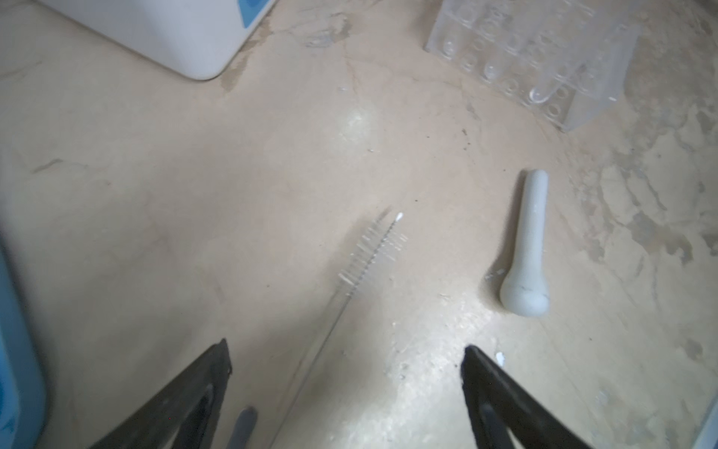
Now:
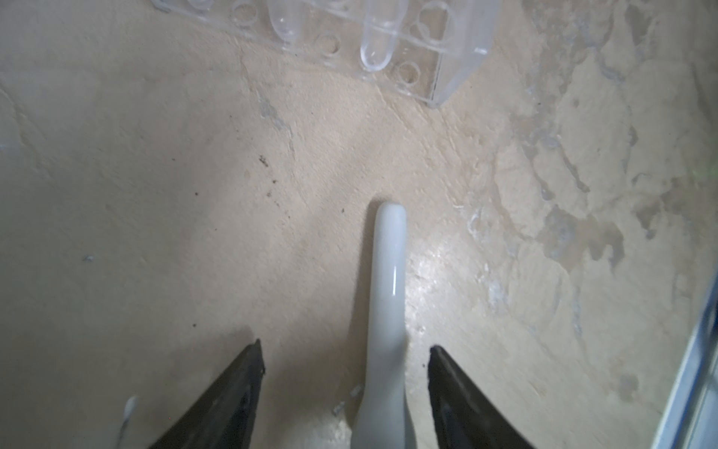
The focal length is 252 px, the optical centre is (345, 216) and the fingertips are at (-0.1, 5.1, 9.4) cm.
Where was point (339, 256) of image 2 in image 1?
[499, 193]
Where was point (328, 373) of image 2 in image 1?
[485, 254]
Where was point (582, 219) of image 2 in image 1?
[660, 225]
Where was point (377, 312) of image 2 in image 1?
[527, 219]
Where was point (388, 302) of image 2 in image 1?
[536, 215]
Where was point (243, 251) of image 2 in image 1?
[447, 172]
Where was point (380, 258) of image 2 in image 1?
[531, 195]
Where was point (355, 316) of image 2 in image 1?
[505, 228]
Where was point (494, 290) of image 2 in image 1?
[595, 247]
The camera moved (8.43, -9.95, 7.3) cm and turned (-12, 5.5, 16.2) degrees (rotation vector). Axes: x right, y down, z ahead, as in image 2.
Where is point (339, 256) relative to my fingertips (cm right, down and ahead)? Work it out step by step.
In image 1: (499, 193)
Lens distortion: small
Corrected for the turn = (499, 193) rotated by (12, -5.5, -16.2) degrees = (456, 101)
Disparity in y = 101 − 256 = -155 px
Pixels from centre = 101 − 216 = -115 px
Depth = (focal length × move down − pixels from centre × move ahead) ÷ disparity = (252 × (-9.95) − (-115) × 7.3) ÷ (-155) = (-2507.4 − (-839.5)) ÷ (-155) = -1667.9 ÷ (-155) = 10.8 cm
Right of the camera = (x − centre x) × depth ÷ focal length = (339 − 345) × 10.8 ÷ 252 = -0.3 cm
Down from the camera = (y − centre y) × depth ÷ focal length = (256 − 216) × 10.8 ÷ 252 = 1.7 cm
Offset = (right, down, depth) − fingertips = (-0.3, 1.7, 10.8) − (-0.1, 5.1, 9.4) = (-0.2, -3.4, 1.4) cm
Between the fingers? no
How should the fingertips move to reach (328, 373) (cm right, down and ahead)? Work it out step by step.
In image 1: (485, 254)
Lens distortion: small
Corrected for the turn = (485, 254) rotated by (12, -5.5, -16.2) degrees = (453, 165)
Disparity in y = 165 − 373 = -208 px
Pixels from centre = 165 − 216 = -51 px
Depth = (focal length × move down − pixels from centre × move ahead) ÷ disparity = (252 × (-9.95) − (-51) × 7.3) ÷ (-208) = (-2507.4 − (-372.3)) ÷ (-208) = -2135.1 ÷ (-208) = 10.3 cm
Right of the camera ≈ -0.7 cm
Down from the camera ≈ 6.0 cm
Offset = (right, down, depth) − fingertips = (-0.7, 6.0, 10.3) − (-0.1, 5.1, 9.4) = (-0.6, 0.9, 0.9) cm
Between the fingers? maybe
